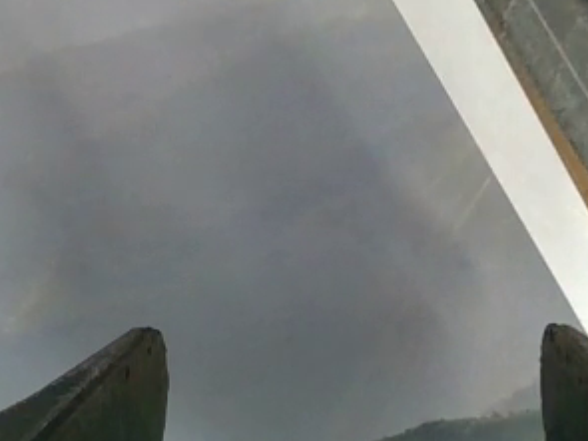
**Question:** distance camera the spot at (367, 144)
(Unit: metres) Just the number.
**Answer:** 0.162

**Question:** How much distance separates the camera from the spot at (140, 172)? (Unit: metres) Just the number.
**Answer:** 0.164

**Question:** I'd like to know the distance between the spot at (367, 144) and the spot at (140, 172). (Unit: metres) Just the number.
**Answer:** 0.043

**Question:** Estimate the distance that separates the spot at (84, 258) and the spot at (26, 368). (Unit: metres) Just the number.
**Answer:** 0.027

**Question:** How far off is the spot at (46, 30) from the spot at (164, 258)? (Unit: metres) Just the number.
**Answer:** 0.046

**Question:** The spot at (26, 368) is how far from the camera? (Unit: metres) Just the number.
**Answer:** 0.176

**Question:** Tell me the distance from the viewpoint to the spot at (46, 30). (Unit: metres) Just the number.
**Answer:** 0.155

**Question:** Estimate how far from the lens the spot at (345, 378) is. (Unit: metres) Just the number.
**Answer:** 0.178

